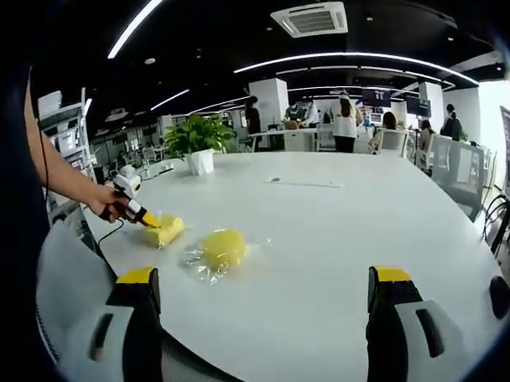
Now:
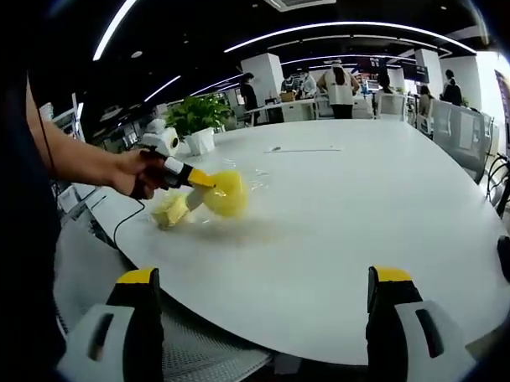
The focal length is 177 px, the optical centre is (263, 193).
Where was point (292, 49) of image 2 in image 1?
[300, 76]
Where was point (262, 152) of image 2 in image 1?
[260, 182]
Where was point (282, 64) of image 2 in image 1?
[288, 90]
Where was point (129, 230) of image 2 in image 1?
[117, 242]
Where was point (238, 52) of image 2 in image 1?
[247, 74]
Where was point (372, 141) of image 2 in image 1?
[371, 178]
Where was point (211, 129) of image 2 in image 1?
[212, 150]
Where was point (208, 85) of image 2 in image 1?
[214, 103]
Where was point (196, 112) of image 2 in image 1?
[199, 132]
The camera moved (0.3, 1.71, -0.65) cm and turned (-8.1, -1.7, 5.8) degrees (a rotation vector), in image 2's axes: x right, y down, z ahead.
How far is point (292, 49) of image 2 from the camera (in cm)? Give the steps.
Match in image 1: (300, 76)
Lens distortion: too large to triangulate
Depth: about 419.3 cm
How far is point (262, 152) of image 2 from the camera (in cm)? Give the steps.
Match in image 1: (260, 182)
Lens distortion: small
Corrected for the turn = (260, 182) rotated by (8.1, 1.7, -5.8) degrees = (263, 157)
Parallax in y = 157 - 152 = 5 px, too small to triangulate
Depth: about 68.3 cm
